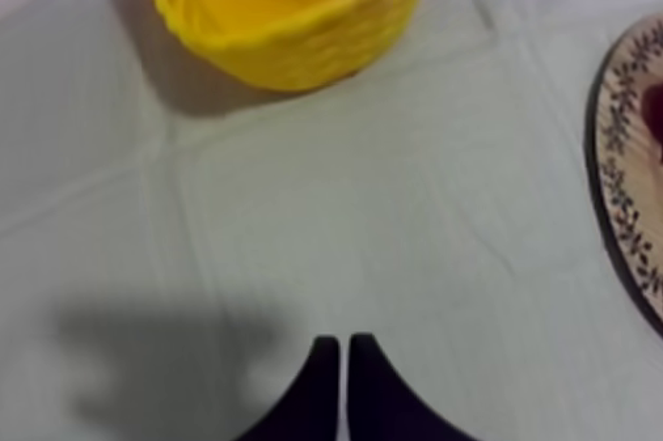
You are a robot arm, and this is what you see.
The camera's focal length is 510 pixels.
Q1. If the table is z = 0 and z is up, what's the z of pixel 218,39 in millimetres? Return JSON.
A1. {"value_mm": 112}

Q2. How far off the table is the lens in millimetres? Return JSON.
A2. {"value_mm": 337}

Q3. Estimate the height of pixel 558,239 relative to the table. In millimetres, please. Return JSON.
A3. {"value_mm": 0}

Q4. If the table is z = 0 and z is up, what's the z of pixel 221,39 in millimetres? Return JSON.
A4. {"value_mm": 112}

